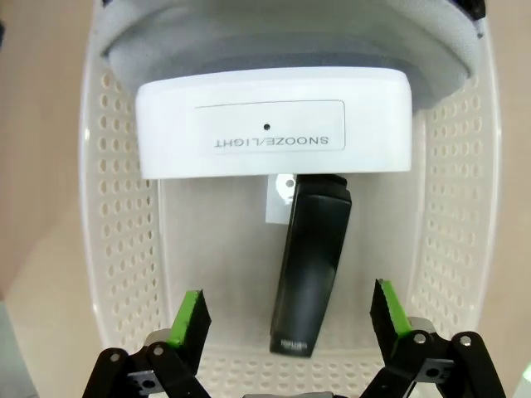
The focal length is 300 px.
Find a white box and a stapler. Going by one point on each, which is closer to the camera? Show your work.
White box: pixel (274, 123), depth ≈ 12.4 cm
Stapler: pixel (310, 264), depth ≈ 16.3 cm
Depths: 12.4 < 16.3
Answer: white box
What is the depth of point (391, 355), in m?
0.095
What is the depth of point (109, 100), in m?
0.142
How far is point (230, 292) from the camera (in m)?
0.214
